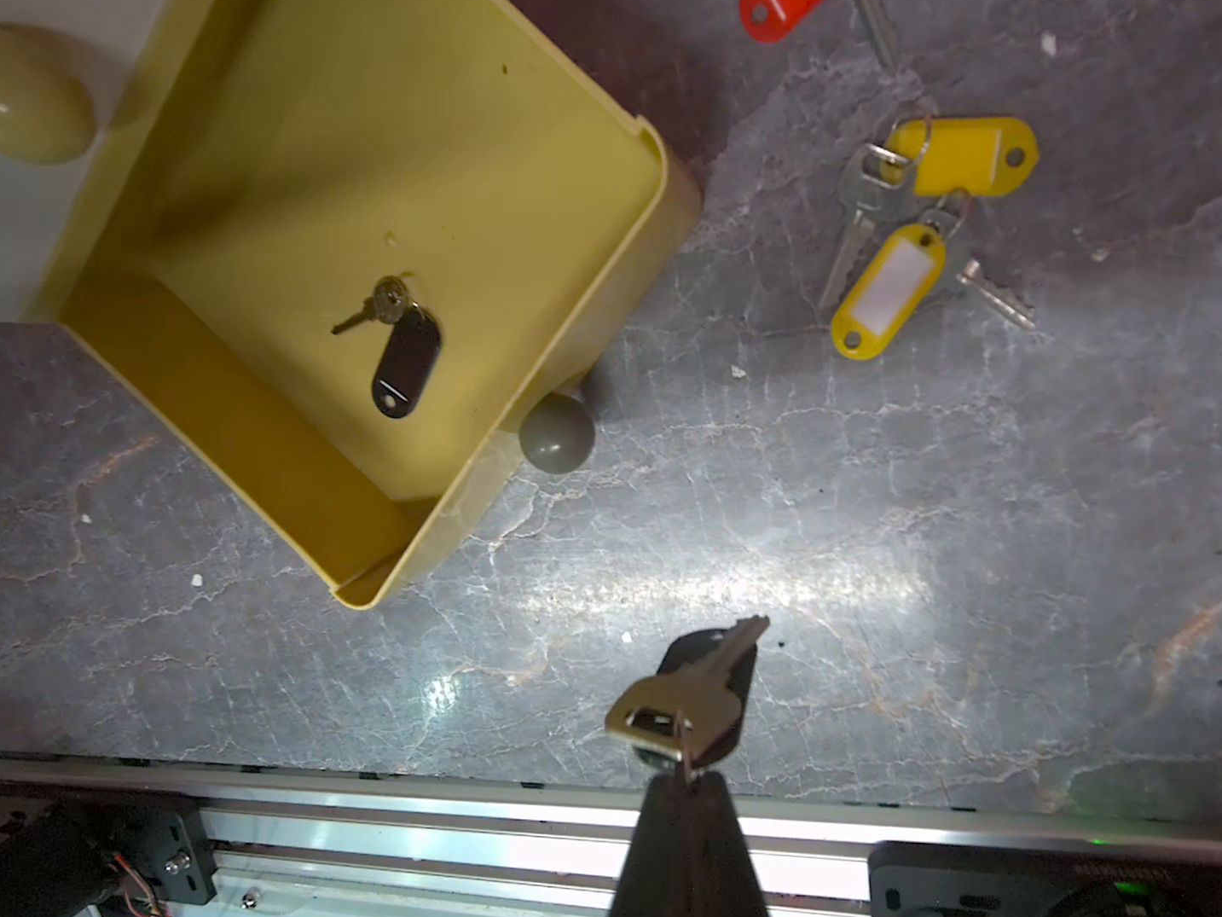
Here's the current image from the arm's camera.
(1) Which is closest to the camera between the table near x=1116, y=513 and the black key?
Solution: the black key
(2) One of the yellow keys: how wide? A rough figure will do.
Solution: 0.02 m
